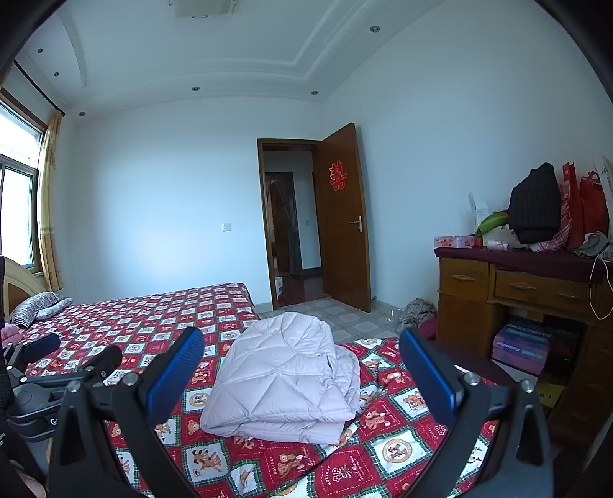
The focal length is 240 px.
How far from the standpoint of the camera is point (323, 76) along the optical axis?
6.902 ft

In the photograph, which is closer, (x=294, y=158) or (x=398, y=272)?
(x=398, y=272)

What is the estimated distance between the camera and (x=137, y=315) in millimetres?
1010

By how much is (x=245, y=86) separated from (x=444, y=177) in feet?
7.809

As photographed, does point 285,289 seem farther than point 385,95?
Yes

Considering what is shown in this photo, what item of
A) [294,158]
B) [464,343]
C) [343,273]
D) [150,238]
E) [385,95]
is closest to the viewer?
[464,343]

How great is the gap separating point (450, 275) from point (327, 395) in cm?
83.4

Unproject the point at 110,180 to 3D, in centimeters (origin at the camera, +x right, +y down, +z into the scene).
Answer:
(-210.3, -91.2, 182.4)

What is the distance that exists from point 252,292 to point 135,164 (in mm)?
2036

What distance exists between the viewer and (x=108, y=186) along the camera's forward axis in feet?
5.999

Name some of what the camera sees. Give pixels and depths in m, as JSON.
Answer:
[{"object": "red checked bedspread", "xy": [153, 326], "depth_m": 0.875}]

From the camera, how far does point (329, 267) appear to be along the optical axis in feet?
9.728

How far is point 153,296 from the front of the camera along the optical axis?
1427mm

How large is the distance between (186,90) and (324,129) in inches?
72.88

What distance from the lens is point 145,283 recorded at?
210.8 cm

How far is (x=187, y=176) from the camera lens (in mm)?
2208

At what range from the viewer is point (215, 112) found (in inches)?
87.34

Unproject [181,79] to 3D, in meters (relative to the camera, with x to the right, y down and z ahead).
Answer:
(-1.289, -2.004, 1.708)
